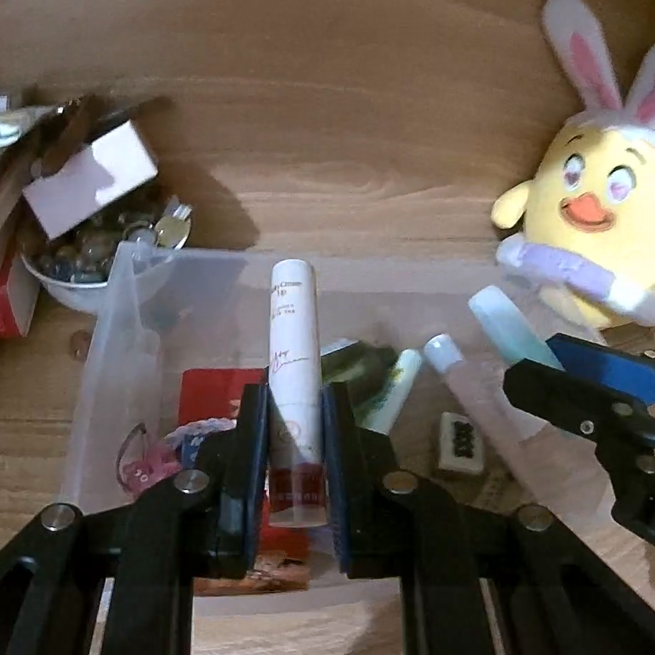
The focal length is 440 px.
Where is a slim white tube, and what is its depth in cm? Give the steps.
Location: (295, 359)
Edges: (270, 393), (320, 393)
Size in the image = 320 - 270 = 50 px
True size ≈ 1.3 cm
Distance = focal length · true size / size in the image = 440 · 1.3 / 50 = 11.4 cm
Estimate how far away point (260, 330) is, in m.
0.24
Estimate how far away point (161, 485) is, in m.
0.08
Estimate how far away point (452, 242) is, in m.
0.40
